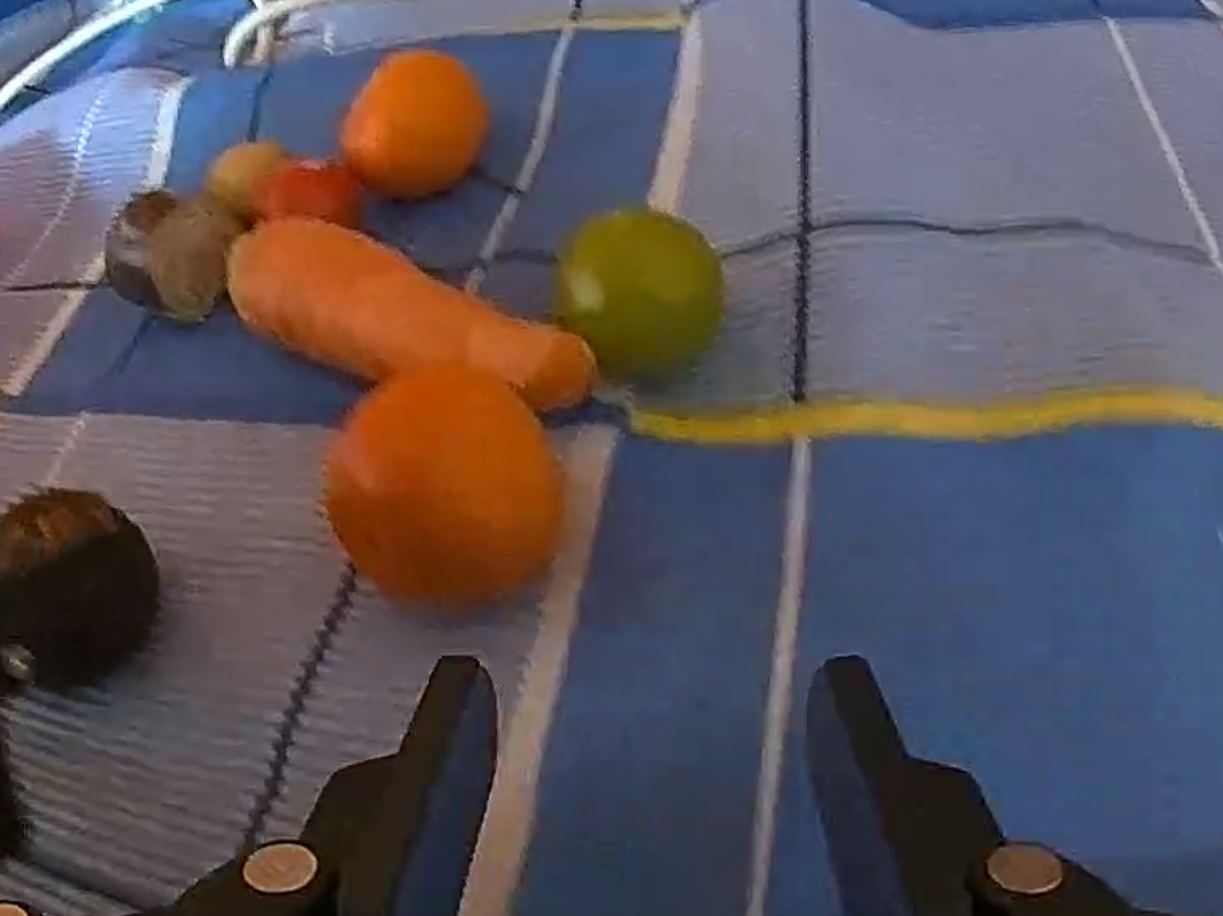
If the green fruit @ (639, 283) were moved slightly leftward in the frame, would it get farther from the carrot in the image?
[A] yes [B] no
[B]
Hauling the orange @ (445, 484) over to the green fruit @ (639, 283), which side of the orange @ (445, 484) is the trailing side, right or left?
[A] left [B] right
[A]
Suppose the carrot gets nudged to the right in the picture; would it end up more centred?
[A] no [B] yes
[B]
